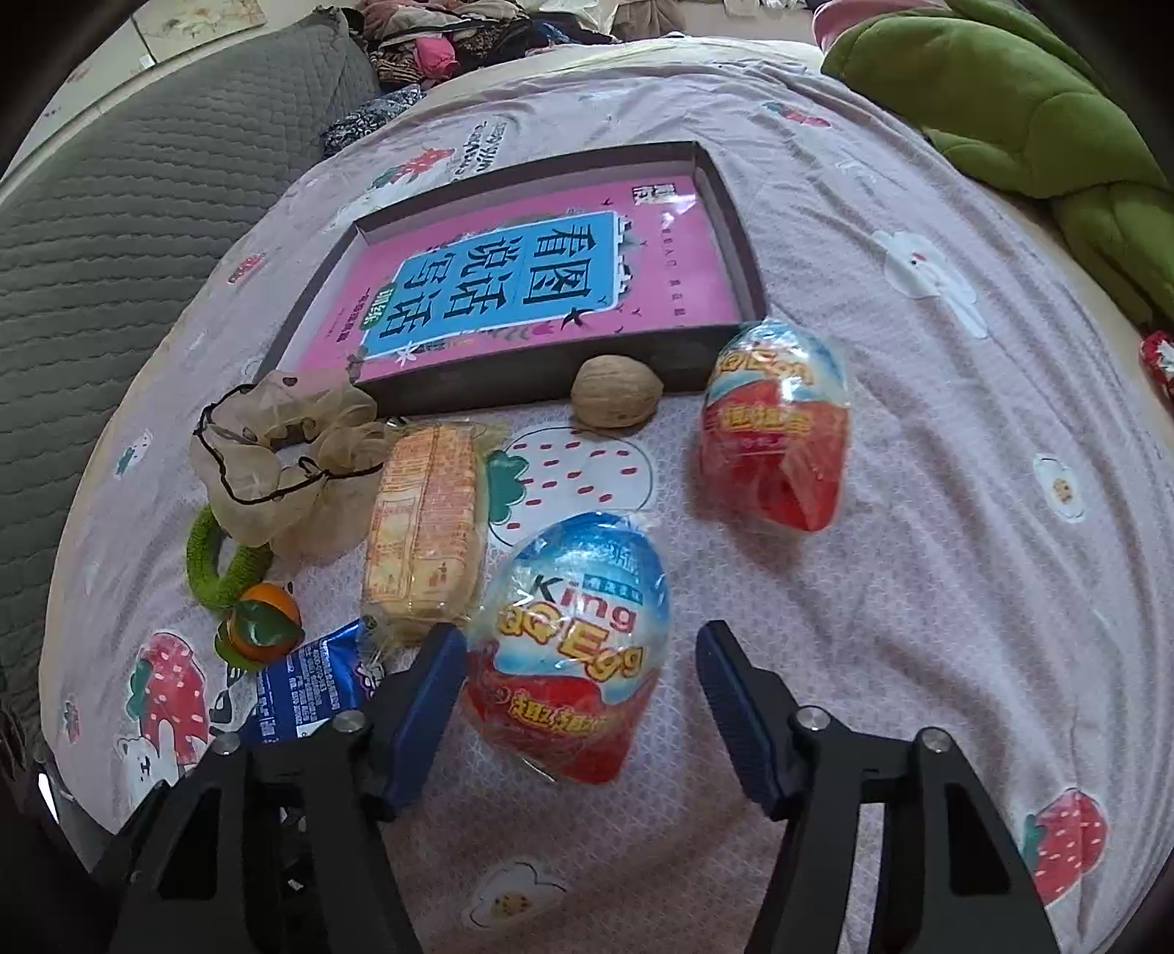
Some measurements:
### If some code reports x(the biscuit pack) < x(the walnut) for this photo, which way across the image, right or left, does its x-axis run?
Right.

### From the camera's viewpoint, should the beige scrunchie be moved right or left to close the sideways gap to the blue-and-red wrapped toy egg seen at (573, 631)?
Right.

### If this picture were projected onto a translucent screen, which side would the beige scrunchie be on for someone watching from behind it: left or right?
Right.

### If a torch held at the camera lights two identical objects, which ends up lit more strongly, the blue-and-red wrapped toy egg seen at (573, 631) or the beige scrunchie?
The blue-and-red wrapped toy egg.

### Viewing this image upside down (turned, not mirrored), which side of the biscuit pack is the walnut on, left or right?
Left.

### For an observer way out past the beige scrunchie and the blue-and-red wrapped toy egg seen at (573, 631), facing the camera, which would be the background object, the beige scrunchie or the blue-and-red wrapped toy egg seen at (573, 631)?
The blue-and-red wrapped toy egg.

